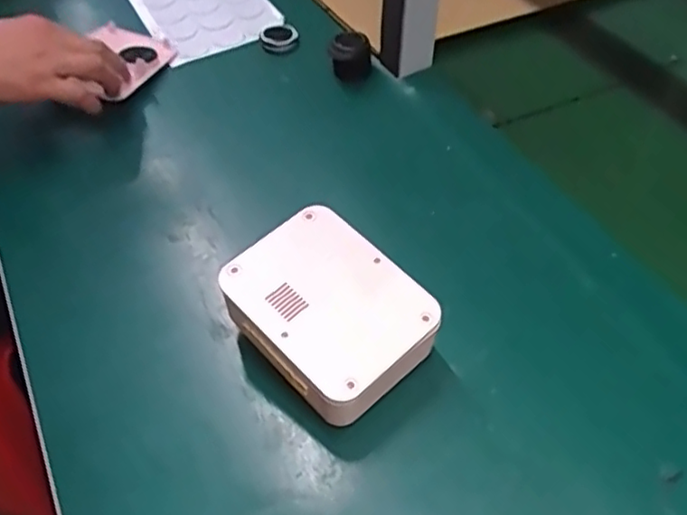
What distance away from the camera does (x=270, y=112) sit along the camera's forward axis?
64.7 cm

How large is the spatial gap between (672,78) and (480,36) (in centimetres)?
22.5

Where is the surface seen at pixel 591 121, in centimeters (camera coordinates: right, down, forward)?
(24.2, -13.3, 64.6)

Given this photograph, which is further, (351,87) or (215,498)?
(351,87)

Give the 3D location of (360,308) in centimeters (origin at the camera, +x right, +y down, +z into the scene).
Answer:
(1.1, 3.3, 42.8)

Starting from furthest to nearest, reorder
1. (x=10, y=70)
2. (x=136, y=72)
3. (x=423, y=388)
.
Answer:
(x=136, y=72)
(x=10, y=70)
(x=423, y=388)

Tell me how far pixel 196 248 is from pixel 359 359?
209mm

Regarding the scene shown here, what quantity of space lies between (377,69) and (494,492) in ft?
1.402

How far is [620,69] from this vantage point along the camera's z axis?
0.731m

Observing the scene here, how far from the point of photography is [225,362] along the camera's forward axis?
0.469 meters

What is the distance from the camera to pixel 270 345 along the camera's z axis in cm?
42.8

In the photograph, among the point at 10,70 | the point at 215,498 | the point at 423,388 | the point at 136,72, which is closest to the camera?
the point at 215,498

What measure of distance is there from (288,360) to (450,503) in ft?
0.429

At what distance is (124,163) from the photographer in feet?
2.042

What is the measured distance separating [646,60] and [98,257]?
23.87 inches

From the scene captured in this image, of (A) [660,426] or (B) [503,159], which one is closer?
(A) [660,426]

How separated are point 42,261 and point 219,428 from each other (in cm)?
21.2

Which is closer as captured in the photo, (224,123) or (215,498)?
(215,498)

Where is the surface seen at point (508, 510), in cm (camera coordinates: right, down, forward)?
(9.8, 15.1, 39.5)

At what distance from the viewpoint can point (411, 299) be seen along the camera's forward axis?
43.0cm

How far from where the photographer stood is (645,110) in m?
0.651

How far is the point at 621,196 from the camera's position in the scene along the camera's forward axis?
1.991ft

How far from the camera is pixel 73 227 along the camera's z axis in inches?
21.84
